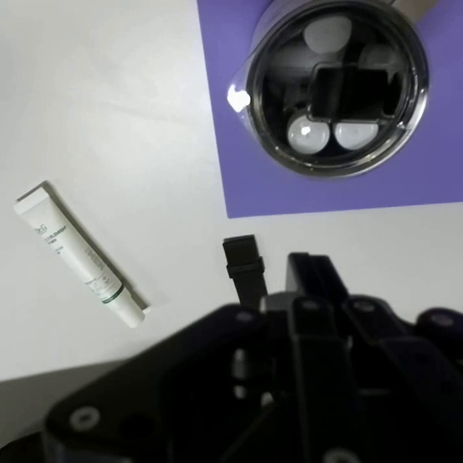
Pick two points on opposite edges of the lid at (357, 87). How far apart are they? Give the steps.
Real size ~ 8.3 cm
Edge pixels: (245, 87), (428, 87)
Apparent size = 428 - 245 = 183 px
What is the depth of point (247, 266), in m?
0.39
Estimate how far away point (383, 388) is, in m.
0.10
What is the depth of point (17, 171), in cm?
36.2
